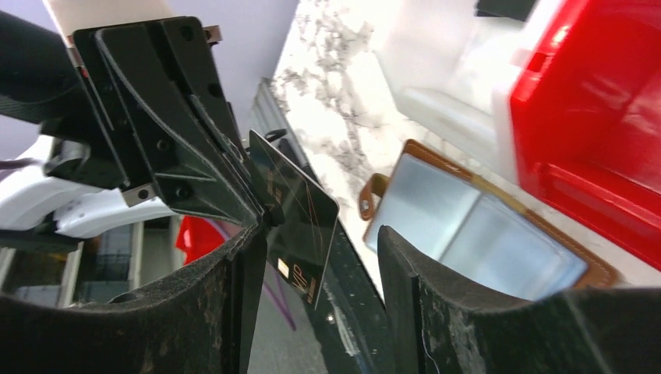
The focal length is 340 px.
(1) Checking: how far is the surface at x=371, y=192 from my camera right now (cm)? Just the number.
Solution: 28.4
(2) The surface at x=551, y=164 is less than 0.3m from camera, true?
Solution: Yes
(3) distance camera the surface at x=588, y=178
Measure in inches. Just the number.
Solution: 5.8
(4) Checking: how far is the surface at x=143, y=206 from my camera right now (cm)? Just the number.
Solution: 40.9
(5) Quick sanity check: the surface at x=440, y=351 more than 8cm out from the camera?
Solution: No
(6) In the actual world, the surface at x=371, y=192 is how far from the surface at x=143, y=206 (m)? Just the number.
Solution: 0.291
